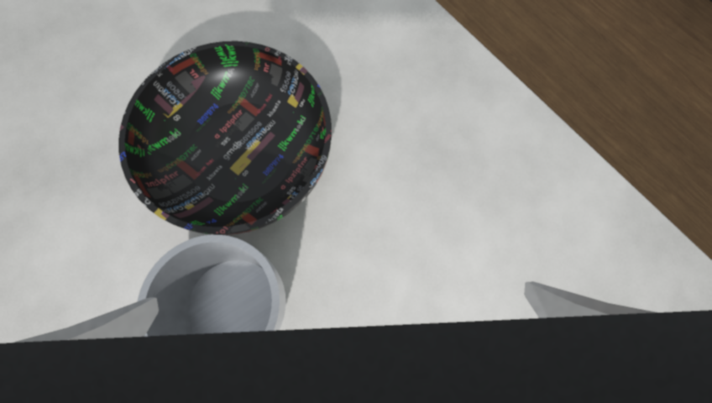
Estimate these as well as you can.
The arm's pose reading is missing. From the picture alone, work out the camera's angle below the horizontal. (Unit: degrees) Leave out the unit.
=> 74
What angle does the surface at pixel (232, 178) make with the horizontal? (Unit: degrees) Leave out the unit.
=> 0
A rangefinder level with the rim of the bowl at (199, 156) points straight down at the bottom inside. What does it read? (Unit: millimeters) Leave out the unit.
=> 29
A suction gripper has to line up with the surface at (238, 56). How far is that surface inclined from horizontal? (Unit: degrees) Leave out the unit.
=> 75
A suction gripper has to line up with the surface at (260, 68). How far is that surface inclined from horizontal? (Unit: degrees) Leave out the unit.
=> 57
